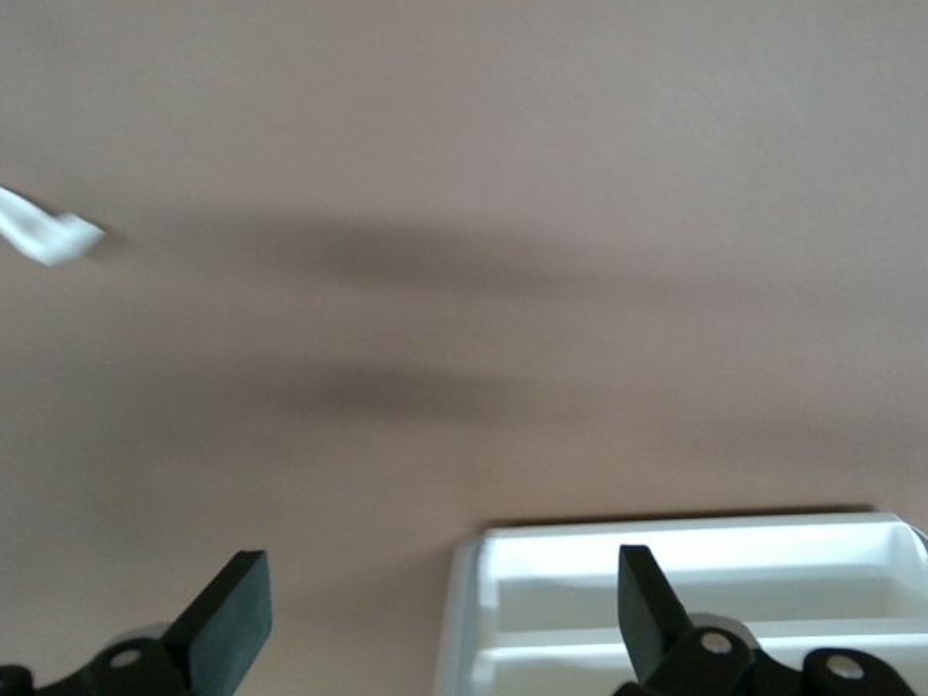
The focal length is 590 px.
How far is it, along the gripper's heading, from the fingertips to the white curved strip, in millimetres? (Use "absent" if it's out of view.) 176 millimeters
